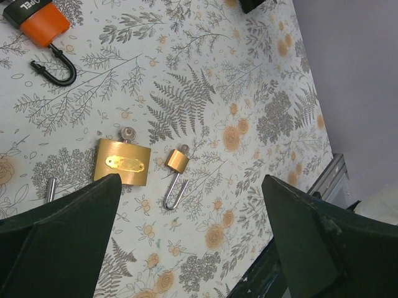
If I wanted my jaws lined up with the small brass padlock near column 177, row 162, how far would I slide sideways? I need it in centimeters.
It comes to 2.3 cm left.
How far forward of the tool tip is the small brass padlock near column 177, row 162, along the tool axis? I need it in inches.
Looks like 5.1 in.
